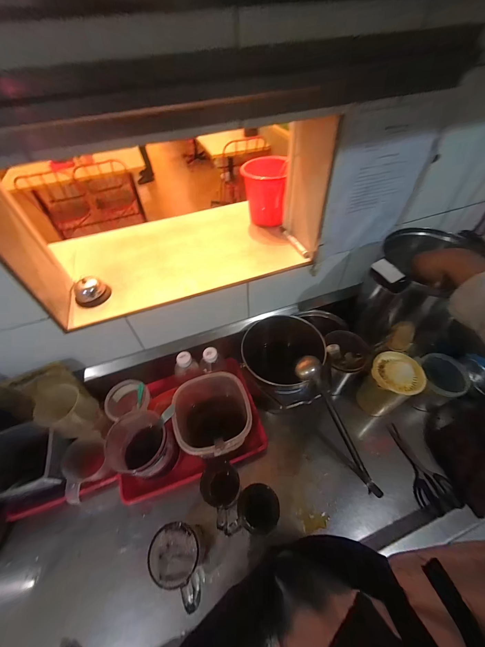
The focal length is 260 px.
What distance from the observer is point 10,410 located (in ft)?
1.86

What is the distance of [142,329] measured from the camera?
629 millimetres

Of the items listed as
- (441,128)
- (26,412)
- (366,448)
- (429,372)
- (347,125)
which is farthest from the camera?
(429,372)

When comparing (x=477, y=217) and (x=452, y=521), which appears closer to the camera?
(x=452, y=521)

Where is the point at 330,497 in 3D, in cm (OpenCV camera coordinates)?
(20.5, 40.9, 60.2)

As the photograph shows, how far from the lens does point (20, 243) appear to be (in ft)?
1.59

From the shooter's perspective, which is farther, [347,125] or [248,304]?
[248,304]

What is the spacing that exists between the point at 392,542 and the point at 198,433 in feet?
1.59

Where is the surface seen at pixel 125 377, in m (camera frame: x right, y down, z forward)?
(-0.360, 0.165, 0.788)

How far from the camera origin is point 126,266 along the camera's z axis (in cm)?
67.6

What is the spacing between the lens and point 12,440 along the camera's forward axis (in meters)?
0.56

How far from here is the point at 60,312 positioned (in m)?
0.55

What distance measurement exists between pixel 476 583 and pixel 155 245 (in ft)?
2.62

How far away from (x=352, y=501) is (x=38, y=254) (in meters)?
0.88

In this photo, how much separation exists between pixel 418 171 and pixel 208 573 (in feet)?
3.19

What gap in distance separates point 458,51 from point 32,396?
3.491 ft

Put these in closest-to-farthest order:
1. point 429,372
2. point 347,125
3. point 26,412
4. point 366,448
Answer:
point 347,125, point 26,412, point 366,448, point 429,372

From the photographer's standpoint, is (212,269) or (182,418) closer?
(182,418)

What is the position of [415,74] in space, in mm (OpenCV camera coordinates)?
(302, -434, 448)

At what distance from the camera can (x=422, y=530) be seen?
56.6 cm

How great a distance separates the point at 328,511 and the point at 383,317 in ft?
1.55

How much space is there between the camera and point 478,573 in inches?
7.23

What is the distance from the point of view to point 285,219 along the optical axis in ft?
2.41
